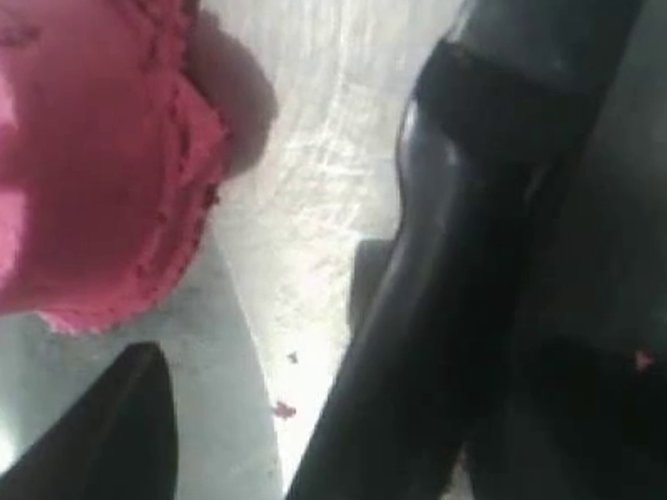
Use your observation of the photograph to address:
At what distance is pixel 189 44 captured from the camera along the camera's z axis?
5.36 inches

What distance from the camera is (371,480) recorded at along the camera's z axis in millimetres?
103

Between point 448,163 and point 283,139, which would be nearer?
point 448,163

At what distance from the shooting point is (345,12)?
0.120m

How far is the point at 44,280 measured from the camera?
13.0 cm

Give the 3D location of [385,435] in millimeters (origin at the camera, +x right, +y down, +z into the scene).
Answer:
(6, 23, 102)

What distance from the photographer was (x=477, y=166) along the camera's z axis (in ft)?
0.306

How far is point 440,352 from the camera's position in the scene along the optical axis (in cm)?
10.0

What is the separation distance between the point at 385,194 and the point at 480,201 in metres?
0.029

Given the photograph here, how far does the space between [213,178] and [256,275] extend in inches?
0.70

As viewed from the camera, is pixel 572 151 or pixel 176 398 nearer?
pixel 572 151

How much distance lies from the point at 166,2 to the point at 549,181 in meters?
0.071

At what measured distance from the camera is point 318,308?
0.132 metres

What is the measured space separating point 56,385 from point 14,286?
5.4 cm

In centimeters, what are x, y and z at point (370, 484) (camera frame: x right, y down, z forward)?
(0.4, 2.9, 10.3)

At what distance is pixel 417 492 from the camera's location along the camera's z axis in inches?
4.11

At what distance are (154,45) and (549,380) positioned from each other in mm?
79

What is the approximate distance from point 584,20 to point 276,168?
56mm

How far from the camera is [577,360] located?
11.0 centimetres

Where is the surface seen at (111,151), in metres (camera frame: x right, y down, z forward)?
(-0.035, -0.016, 0.128)

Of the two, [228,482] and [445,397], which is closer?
[445,397]
